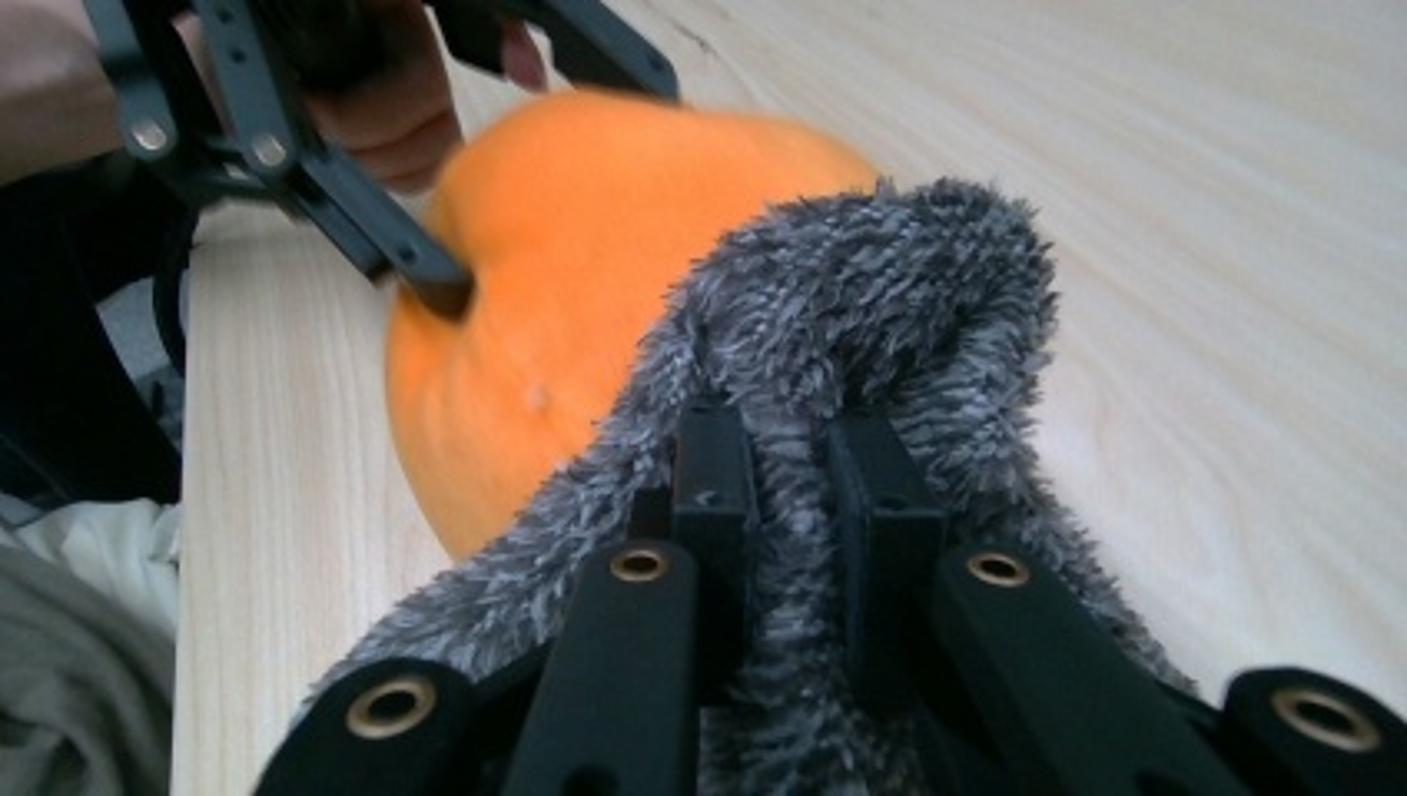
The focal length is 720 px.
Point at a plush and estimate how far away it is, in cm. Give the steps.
Pixel: (598, 190)
Endpoints: (393, 423), (726, 114)
Apparent size = √((726 - 393)² + (423 - 114)²) = 454 px
Real size ≈ 9.2 cm
Depth = focal length · real size / apparent size = 720 · 9.2 / 454 = 14.6 cm
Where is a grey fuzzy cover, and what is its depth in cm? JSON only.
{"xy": [867, 303], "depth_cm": 8.5}
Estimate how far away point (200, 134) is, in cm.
15.0
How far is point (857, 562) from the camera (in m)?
0.072
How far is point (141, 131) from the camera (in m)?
0.140
